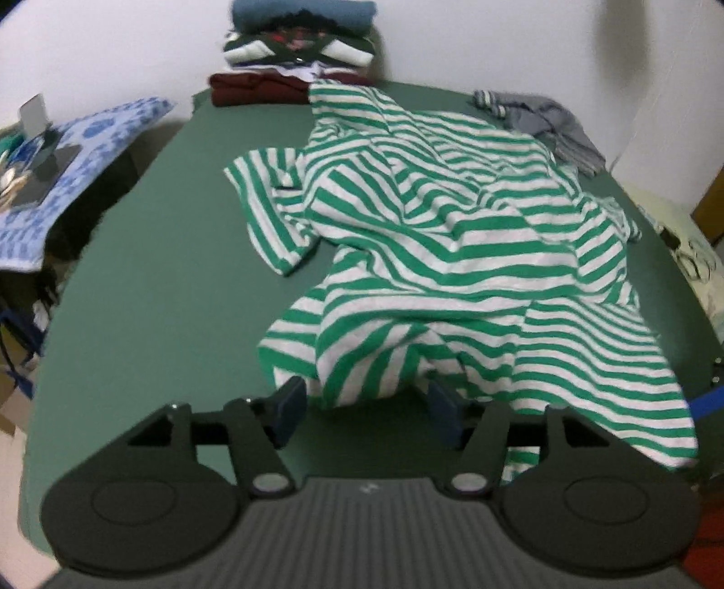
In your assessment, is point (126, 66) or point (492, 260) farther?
point (126, 66)

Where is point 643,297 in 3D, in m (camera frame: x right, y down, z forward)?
(0.350, 0.002, 0.316)

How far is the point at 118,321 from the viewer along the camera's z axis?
8.58 inches

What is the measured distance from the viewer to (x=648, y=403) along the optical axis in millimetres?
179

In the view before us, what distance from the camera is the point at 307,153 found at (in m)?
0.301

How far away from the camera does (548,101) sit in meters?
0.558

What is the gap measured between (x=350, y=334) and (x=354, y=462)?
0.257 feet

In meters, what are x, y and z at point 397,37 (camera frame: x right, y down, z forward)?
(0.070, -0.534, 0.553)

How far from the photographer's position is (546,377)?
187 millimetres

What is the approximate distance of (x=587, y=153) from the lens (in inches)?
21.63

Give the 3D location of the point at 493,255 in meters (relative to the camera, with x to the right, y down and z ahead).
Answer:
(0.090, -0.027, 0.221)

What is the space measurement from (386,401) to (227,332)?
0.119 meters

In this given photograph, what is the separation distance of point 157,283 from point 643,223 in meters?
0.710

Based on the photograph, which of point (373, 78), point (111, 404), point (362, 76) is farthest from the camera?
point (373, 78)

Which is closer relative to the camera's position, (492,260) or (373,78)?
(492,260)

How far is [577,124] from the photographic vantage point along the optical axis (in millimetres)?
591

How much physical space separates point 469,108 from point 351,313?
59.4 cm

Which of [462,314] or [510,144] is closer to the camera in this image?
[462,314]

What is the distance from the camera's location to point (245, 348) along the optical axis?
0.220 m

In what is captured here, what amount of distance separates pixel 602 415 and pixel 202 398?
264mm

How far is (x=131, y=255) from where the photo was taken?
26.1cm

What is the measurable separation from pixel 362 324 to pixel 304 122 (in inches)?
14.87

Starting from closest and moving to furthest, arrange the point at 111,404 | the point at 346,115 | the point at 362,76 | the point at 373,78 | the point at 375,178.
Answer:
the point at 111,404 < the point at 375,178 < the point at 346,115 < the point at 362,76 < the point at 373,78
